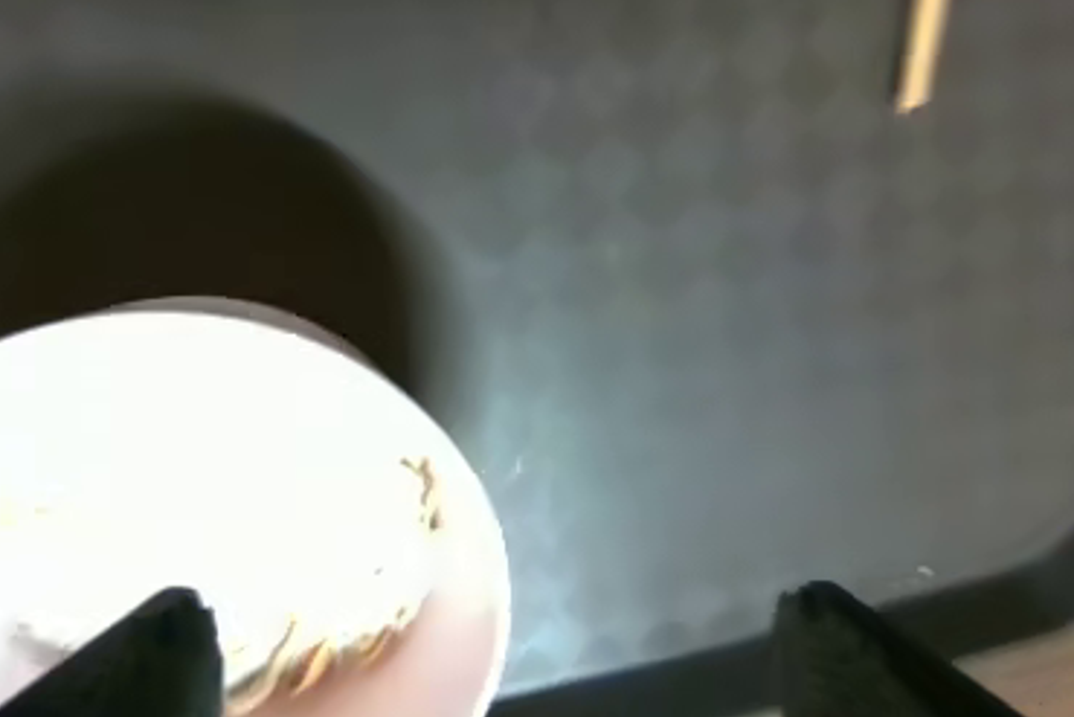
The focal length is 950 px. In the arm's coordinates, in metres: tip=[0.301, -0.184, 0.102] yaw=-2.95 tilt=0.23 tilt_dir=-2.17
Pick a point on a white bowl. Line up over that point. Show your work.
White bowl: at (187, 399)
Where the gripper would land: (398, 312)
Offset right in the image: about -0.044 m
Offset up in the image: about -0.015 m
Image right, in the arm's axes = (cos(yaw), sin(yaw)) = (cos(-2.95), sin(-2.95)) = (-0.982, -0.190)
Image up, in the arm's axes = (-sin(yaw), cos(yaw)) = (0.190, -0.982)
Move = offset right * image right + offset up * image up = -0.044 * (-0.982, -0.190) + (-0.015) * (0.190, -0.982) = (0.040, 0.023) m
New position = tip + move = (0.301, -0.184) + (0.040, 0.023) = (0.341, -0.161) m
Distance to move = sqrt(0.040^2 + 0.023^2) = 0.046 m
Lined up before moving (within 0.02 m)? 0.046 >= 0.02, so no
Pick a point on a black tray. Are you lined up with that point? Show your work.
Black tray: at (396, 53)
Where the gripper would land: (398, 312)
Offset right in the image: about 0.000 m
Offset up in the image: about 0.053 m
Image right, in the arm's axes = (cos(yaw), sin(yaw)) = (cos(-2.95), sin(-2.95)) = (-0.982, -0.190)
Image up, in the arm's axes = (-sin(yaw), cos(yaw)) = (0.190, -0.982)
Move = offset right * image right + offset up * image up = 0.000 * (-0.982, -0.190) + 0.053 * (0.190, -0.982) = (0.010, -0.052) m
New position = tip + move = (0.301, -0.184) + (0.010, -0.052) = (0.311, -0.236) m
Distance to move = sqrt(0.010^2 + (-0.052)^2) = 0.053 m
Lined up (within 0.02 m)? 0.053 >= 0.02, so no
